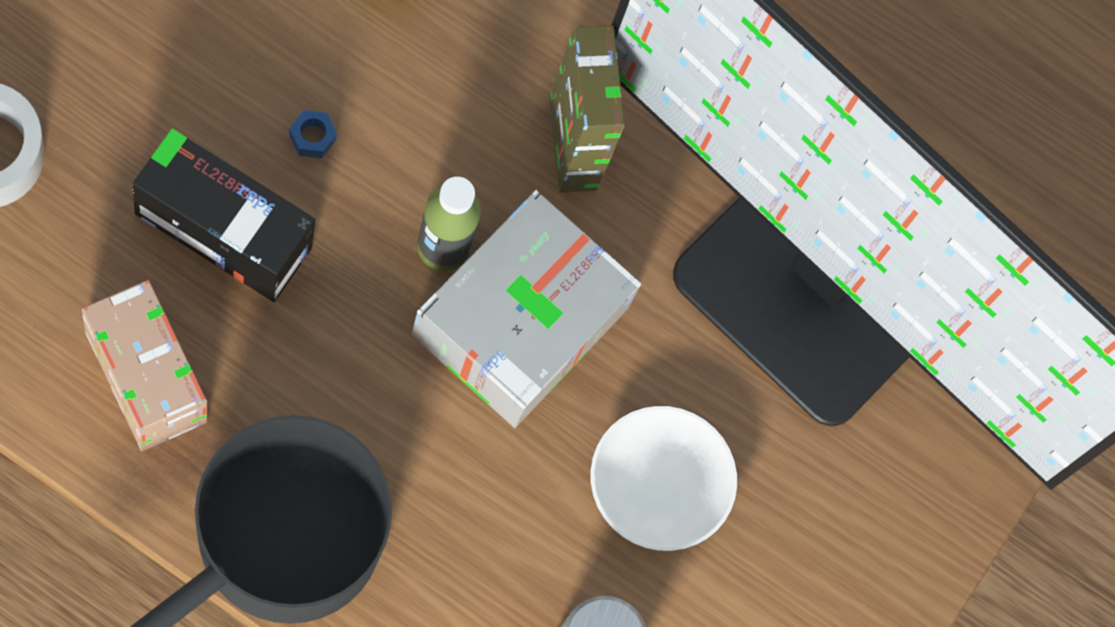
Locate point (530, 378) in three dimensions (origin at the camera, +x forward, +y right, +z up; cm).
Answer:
(243.4, -2.4, -5.8)

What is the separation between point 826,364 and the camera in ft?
8.360

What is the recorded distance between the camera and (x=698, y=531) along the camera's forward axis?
2.476m

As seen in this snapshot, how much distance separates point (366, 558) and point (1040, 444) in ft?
1.993

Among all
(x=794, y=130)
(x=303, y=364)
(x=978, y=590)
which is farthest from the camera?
(x=978, y=590)

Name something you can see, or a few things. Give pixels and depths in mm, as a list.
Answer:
- nut (318, 122): 2550 mm

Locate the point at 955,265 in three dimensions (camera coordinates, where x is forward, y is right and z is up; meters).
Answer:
(2.272, 0.331, 0.040)

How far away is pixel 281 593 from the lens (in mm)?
2432

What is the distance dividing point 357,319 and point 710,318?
0.329 meters

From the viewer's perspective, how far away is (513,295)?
2.453 meters

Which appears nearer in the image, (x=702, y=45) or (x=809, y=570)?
(x=702, y=45)

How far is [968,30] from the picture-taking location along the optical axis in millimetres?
2672

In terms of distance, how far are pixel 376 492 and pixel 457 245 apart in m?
0.235

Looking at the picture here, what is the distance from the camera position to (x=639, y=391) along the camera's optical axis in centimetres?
252.9

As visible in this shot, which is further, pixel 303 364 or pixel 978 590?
pixel 978 590

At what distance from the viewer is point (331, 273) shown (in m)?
2.525

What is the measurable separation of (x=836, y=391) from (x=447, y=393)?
14.28 inches

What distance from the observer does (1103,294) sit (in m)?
2.612
